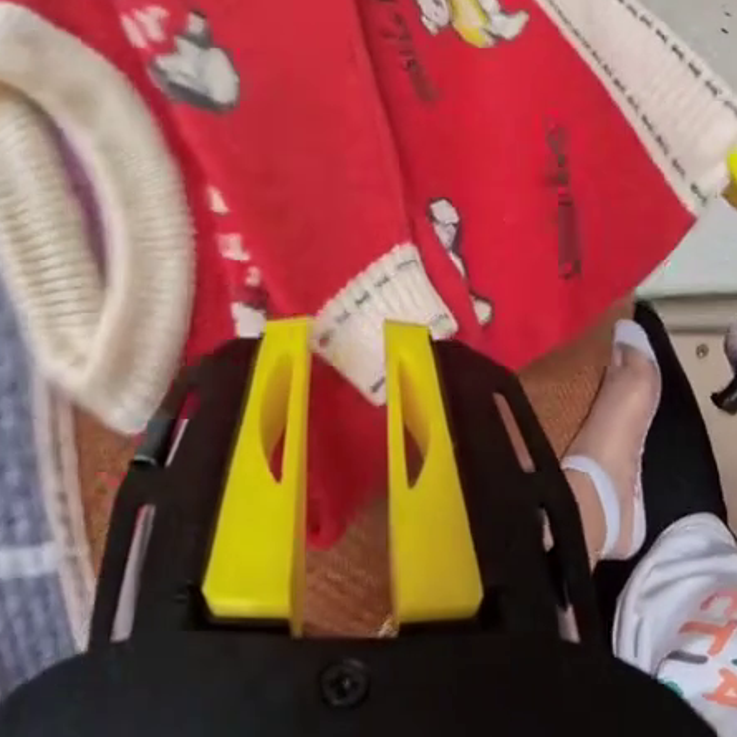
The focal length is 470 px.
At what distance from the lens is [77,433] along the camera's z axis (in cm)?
26.6

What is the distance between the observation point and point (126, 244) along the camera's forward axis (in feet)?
0.878

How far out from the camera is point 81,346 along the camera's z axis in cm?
24.6

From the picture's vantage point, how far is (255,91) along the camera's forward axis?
0.316m

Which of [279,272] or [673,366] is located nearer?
[279,272]

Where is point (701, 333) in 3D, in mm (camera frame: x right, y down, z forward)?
(1824, -152, 2172)

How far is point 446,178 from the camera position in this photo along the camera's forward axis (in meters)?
0.505

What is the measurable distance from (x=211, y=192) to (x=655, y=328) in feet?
2.858

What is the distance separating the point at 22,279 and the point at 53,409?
85mm

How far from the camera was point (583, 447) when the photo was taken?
732mm

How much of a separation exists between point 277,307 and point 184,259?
0.244ft

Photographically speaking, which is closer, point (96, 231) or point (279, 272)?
point (96, 231)

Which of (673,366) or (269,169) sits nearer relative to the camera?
(269,169)

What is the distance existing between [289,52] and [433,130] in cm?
22.2

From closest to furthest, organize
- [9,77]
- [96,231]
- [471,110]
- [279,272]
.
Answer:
[9,77]
[96,231]
[279,272]
[471,110]

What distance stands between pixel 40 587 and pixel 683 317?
2.853m

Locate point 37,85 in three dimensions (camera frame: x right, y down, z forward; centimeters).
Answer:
(-20.0, -16.6, 20.2)

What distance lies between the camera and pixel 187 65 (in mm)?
279

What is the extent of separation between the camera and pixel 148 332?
0.903 feet

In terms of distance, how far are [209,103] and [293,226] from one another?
11.4 centimetres

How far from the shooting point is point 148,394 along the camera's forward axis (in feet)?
0.867

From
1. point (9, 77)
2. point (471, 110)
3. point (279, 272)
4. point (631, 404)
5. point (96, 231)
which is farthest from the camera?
point (631, 404)

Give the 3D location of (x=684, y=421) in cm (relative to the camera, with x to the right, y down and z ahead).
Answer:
(60.9, 11.3, 78.0)
